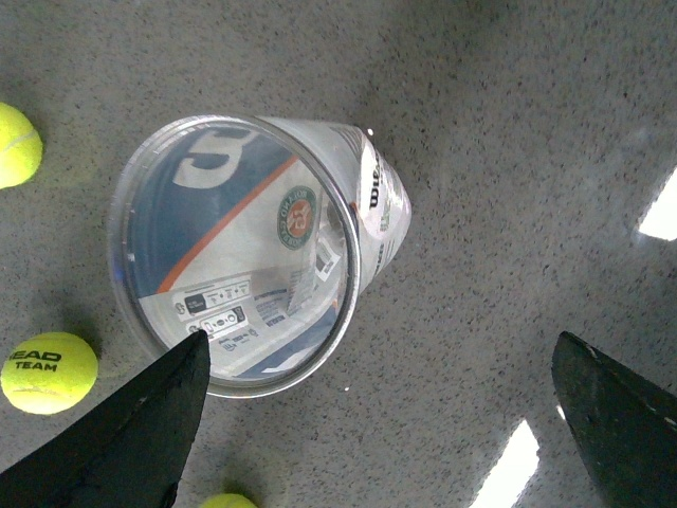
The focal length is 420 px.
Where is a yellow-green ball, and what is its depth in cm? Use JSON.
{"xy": [50, 370], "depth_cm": 32.6}
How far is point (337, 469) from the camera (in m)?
0.34
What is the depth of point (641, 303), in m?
0.28
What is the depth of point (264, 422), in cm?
34.9
